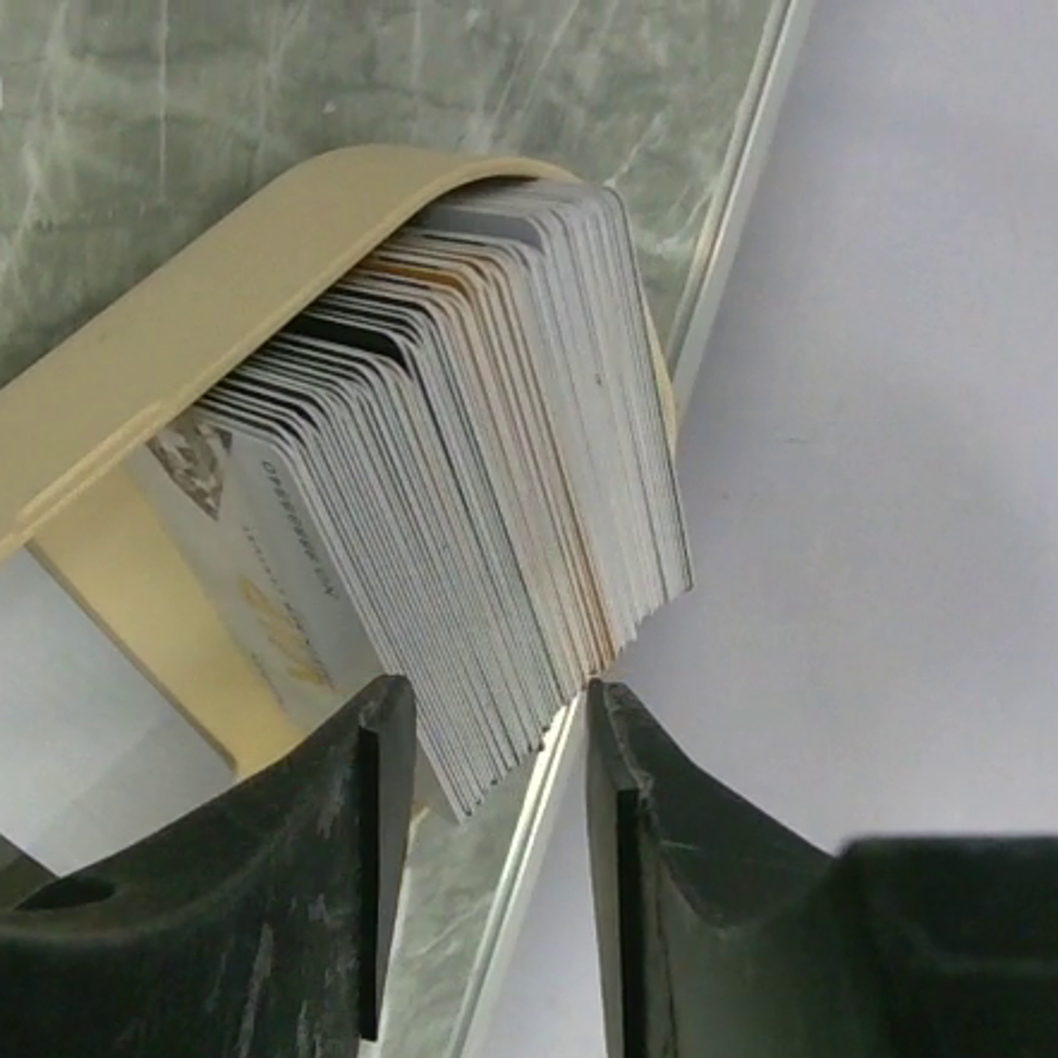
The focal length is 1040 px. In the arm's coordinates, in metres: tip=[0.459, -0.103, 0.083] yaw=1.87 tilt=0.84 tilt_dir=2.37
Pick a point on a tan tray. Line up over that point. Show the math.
Tan tray: at (15, 484)
Going straight down, the gripper lands at: (422, 651)
Offset right in the image ~ -0.046 m
Offset up in the image ~ 0.035 m
Image right, in the arm's axes = (cos(yaw), sin(yaw)) = (cos(1.87), sin(1.87)) = (-0.295, 0.956)
Image up, in the arm's axes = (-sin(yaw), cos(yaw)) = (-0.956, -0.295)
Move = offset right * image right + offset up * image up = -0.046 * (-0.295, 0.956) + 0.035 * (-0.956, -0.295) = (-0.020, -0.054) m
Goal = tip + move = (0.459, -0.103) + (-0.020, -0.054) = (0.439, -0.157) m
Distance to move = sqrt((-0.020)**2 + (-0.054)**2) = 0.058 m
Already lined up (within 0.02 m)? 0.058 >= 0.02, so no
